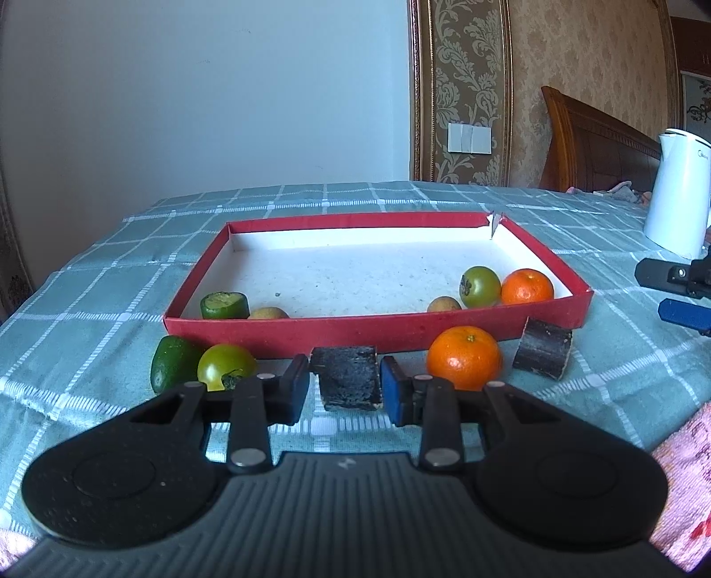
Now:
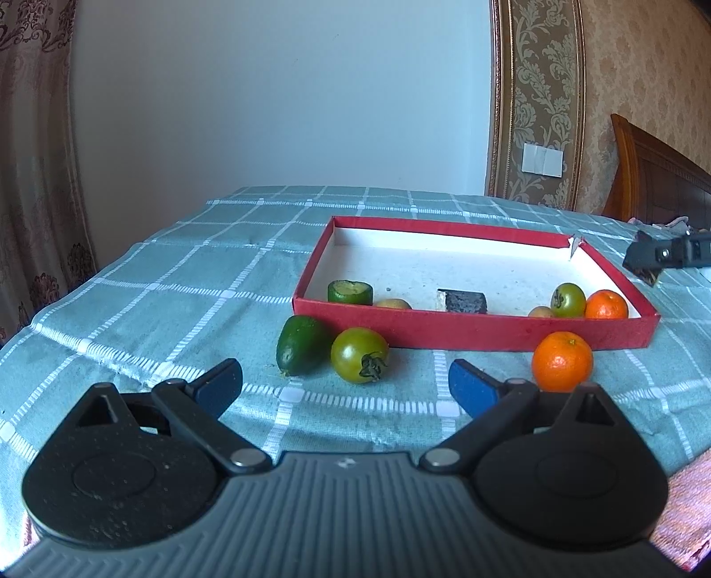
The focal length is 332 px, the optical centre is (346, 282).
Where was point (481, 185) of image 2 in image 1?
[406, 169]
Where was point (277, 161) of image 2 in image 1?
[195, 168]
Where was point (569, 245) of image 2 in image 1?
[489, 222]
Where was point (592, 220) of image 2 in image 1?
[524, 193]
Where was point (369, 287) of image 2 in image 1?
[242, 297]
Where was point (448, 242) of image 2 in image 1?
[350, 235]
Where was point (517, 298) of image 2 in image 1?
[424, 288]
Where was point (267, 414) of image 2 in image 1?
hidden
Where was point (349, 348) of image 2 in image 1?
[211, 367]
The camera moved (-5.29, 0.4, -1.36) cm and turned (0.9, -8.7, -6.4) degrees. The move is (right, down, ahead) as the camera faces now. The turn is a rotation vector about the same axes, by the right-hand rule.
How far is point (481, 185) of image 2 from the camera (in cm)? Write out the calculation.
Same point in image 1: (406, 169)
Lens distortion: too large to triangulate
Depth ~ 87.0 cm
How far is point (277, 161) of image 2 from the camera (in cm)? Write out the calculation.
Same point in image 1: (195, 168)
Lens distortion: too large to triangulate
Depth ~ 83.7 cm
